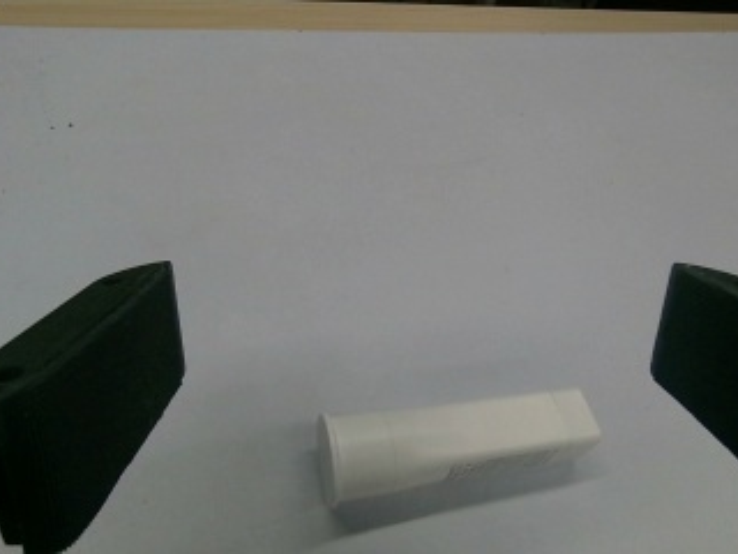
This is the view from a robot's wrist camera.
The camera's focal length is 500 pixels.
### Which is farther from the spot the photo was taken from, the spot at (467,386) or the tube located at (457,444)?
the spot at (467,386)

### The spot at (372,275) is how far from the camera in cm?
approximately 21.8 centimetres

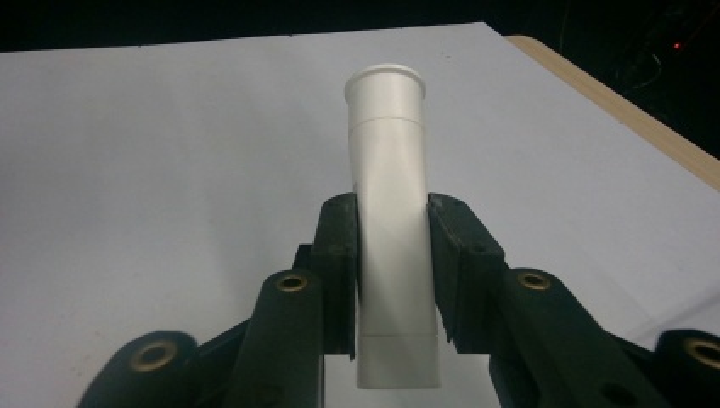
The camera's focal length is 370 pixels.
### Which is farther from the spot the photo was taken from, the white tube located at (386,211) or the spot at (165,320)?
the spot at (165,320)

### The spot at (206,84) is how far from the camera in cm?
approximately 27.7 centimetres

